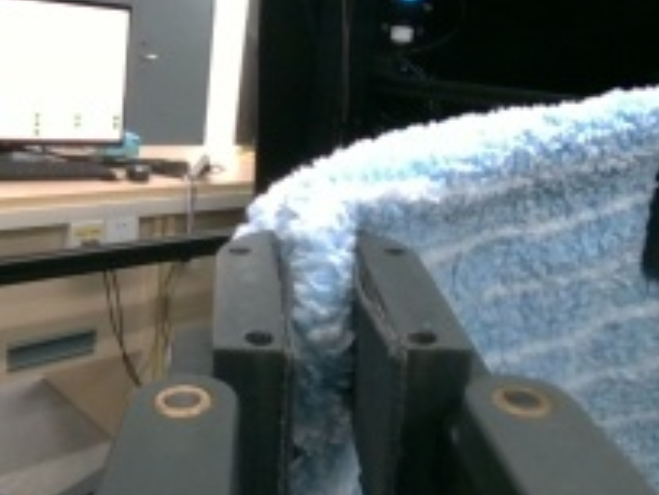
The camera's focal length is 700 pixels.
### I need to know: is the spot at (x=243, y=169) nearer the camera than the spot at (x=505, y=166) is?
No

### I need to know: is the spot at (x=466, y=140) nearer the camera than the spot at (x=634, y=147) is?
Yes

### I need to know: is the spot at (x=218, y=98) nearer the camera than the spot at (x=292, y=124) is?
No

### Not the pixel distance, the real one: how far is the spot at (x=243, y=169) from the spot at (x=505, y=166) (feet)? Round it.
6

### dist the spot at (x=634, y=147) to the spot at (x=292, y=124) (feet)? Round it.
4

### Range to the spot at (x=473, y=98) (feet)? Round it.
4

